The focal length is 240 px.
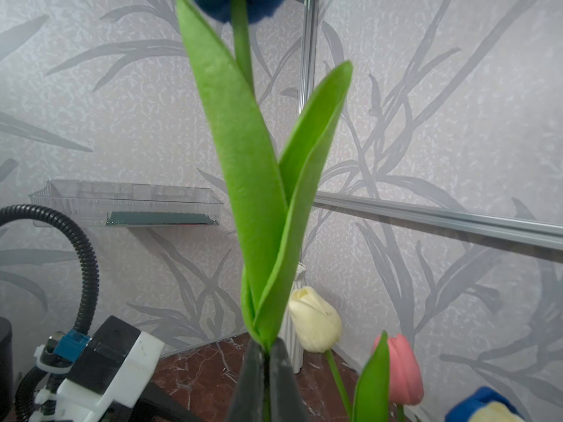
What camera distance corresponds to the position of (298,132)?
8.5 cm

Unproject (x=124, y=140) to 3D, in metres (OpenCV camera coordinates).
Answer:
(-0.373, -0.156, 0.535)

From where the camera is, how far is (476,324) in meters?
0.441

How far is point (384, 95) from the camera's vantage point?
0.573m

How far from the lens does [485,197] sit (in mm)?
429

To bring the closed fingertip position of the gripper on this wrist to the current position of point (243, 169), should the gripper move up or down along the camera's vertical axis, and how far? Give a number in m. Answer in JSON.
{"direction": "up", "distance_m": 0.063}

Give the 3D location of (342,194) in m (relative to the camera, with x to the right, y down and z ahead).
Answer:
(0.160, -0.040, 0.648)

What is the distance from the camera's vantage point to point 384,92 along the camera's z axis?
22.54 inches

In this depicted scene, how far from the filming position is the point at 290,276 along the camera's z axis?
0.272 ft

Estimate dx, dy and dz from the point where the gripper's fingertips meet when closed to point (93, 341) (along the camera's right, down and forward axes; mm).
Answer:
(-110, 26, 46)

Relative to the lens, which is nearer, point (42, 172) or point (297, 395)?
point (297, 395)

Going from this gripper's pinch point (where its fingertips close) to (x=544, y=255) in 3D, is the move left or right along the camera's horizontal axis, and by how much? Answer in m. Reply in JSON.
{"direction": "right", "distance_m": 0.389}

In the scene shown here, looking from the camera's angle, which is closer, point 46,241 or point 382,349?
point 382,349

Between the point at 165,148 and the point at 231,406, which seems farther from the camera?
the point at 165,148

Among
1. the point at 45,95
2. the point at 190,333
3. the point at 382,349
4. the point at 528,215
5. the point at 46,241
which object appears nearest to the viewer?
the point at 382,349

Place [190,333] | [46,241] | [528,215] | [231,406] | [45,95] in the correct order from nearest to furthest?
[231,406]
[528,215]
[45,95]
[46,241]
[190,333]

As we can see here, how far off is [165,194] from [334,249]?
0.491 m

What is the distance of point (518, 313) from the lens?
0.399m

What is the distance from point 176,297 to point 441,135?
727 millimetres

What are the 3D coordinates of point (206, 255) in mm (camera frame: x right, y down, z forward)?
(-224, 125, 686)

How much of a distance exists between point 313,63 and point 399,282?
2.088ft

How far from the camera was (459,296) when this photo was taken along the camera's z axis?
18.15 inches

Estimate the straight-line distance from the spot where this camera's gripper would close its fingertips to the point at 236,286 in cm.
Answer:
69.7

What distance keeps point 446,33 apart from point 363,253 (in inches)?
17.78

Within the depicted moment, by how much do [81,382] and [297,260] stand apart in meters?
0.162

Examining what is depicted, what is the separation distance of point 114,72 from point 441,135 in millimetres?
699

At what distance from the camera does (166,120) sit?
579 mm
